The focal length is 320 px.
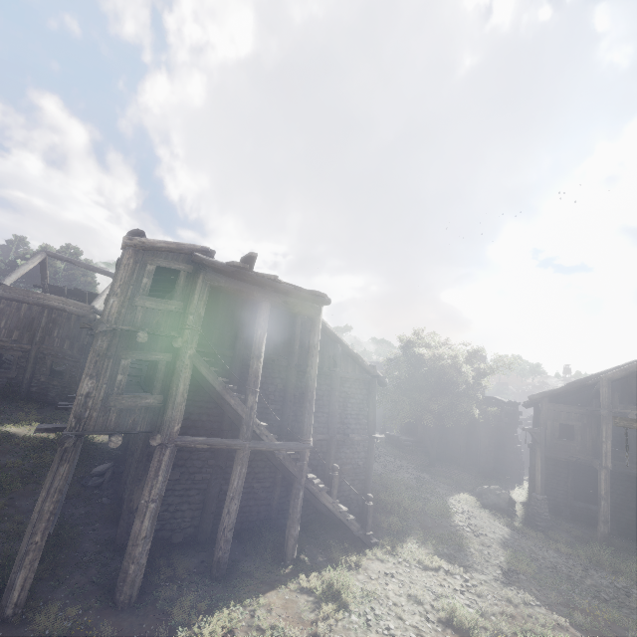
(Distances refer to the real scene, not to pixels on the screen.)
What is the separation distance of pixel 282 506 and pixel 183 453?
4.68 meters

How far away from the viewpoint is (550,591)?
1130 cm

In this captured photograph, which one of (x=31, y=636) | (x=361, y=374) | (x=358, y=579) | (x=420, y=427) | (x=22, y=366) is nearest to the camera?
(x=31, y=636)

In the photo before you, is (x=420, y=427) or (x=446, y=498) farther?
(x=420, y=427)

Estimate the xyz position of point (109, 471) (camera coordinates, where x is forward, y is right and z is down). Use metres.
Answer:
(13.07, -8.56, 6.27)

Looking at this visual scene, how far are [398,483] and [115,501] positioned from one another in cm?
1469

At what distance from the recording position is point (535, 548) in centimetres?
1426

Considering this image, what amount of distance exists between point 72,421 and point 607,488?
74.8ft

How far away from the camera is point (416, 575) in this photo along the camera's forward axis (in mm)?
11023

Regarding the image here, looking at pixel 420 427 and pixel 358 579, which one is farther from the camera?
pixel 420 427

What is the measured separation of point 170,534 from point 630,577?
18.1m

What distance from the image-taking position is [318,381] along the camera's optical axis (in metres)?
14.6

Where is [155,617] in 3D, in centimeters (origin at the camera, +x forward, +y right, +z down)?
(789, -403, 741)

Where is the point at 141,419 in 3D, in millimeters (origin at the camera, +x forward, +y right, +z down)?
(8969, -4975, 2845)

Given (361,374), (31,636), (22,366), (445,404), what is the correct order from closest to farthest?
1. (31,636)
2. (361,374)
3. (22,366)
4. (445,404)

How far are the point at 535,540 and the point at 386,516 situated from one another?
280 inches

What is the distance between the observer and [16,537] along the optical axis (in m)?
9.43

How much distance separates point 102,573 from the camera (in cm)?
883

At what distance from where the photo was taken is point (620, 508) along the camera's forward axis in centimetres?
1870

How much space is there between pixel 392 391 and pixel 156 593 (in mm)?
20732

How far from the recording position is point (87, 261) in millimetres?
79062

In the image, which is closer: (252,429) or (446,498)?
(252,429)

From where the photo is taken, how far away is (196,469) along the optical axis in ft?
37.4
